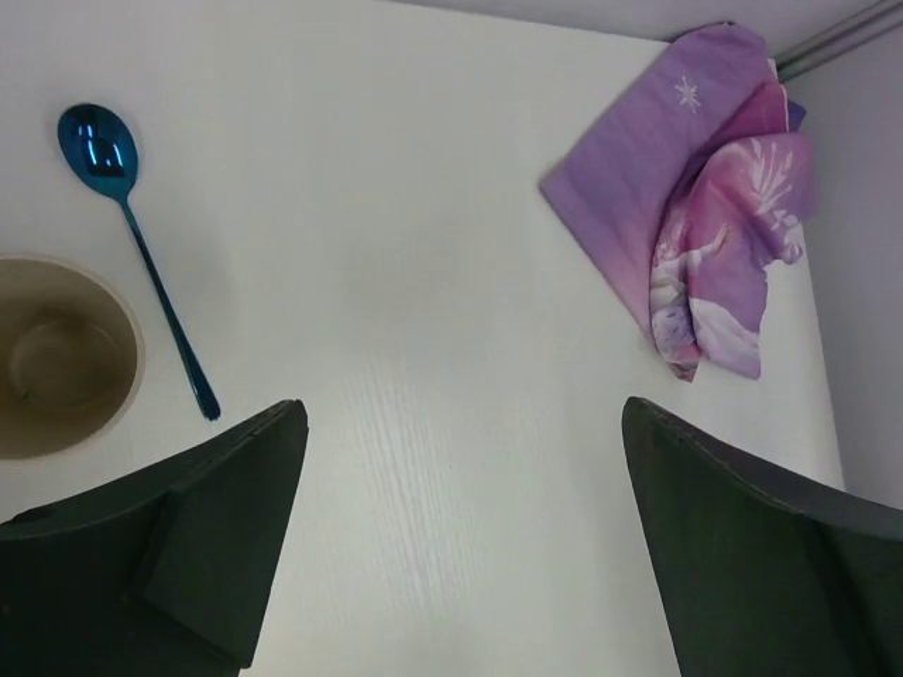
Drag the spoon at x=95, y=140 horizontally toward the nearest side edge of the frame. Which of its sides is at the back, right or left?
right

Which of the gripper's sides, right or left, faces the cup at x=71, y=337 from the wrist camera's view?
left

